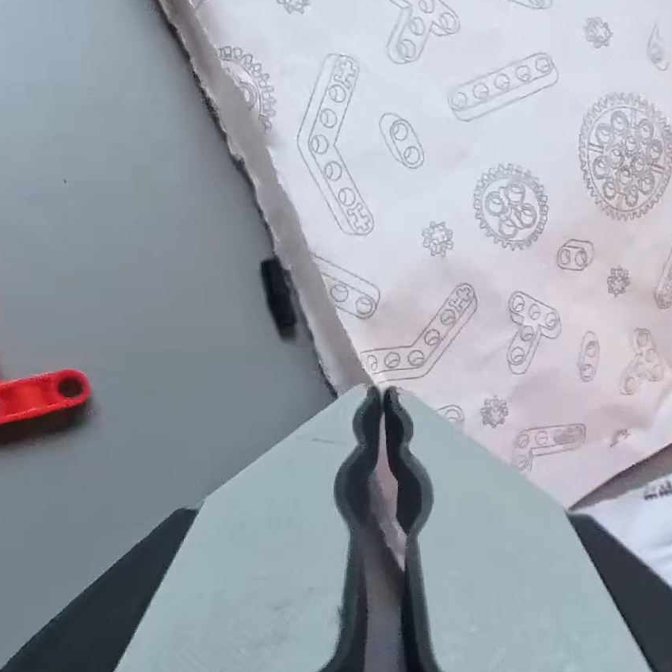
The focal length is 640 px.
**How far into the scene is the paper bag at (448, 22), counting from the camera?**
174 mm

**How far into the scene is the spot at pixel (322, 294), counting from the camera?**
156 mm

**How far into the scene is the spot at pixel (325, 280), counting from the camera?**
155 mm

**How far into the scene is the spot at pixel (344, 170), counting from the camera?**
160 mm

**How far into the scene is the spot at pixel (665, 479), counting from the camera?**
190 mm

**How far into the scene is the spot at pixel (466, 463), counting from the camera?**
104 mm

